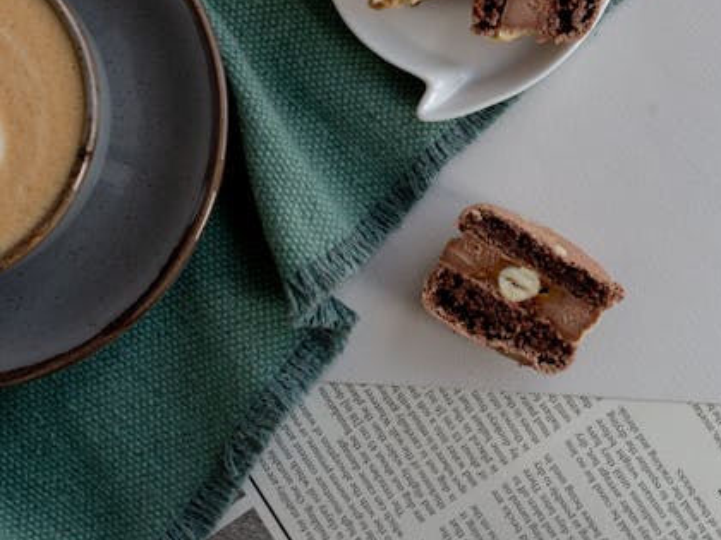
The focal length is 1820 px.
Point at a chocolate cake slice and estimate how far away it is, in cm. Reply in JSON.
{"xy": [519, 288], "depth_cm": 60.1}
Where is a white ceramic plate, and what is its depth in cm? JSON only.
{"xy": [448, 14], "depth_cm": 60.2}
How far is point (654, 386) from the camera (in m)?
0.61
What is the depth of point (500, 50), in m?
0.60
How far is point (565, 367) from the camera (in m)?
0.60
